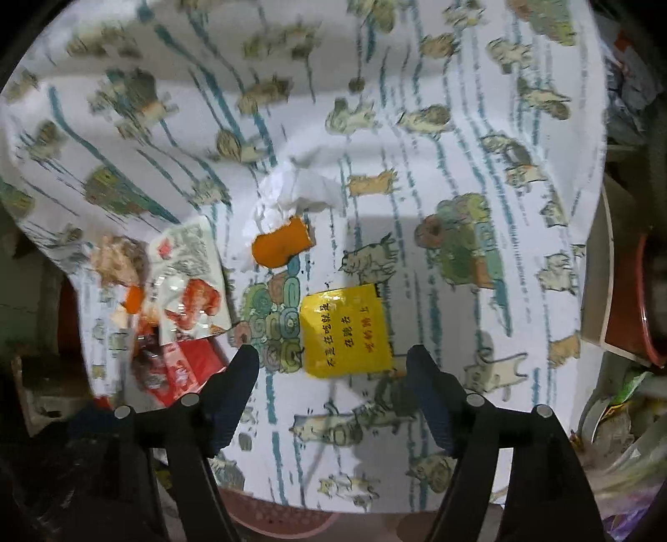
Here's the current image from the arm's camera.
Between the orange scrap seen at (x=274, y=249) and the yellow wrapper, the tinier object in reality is the orange scrap.
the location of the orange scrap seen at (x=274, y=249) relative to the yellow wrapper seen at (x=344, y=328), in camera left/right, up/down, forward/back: 50 mm left, 55 mm up and 11 mm forward
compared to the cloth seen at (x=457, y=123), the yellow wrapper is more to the left in this shot.
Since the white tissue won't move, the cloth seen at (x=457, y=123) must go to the left in the image to meet it.
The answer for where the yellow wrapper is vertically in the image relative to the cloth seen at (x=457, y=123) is down.
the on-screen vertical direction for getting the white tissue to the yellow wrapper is down
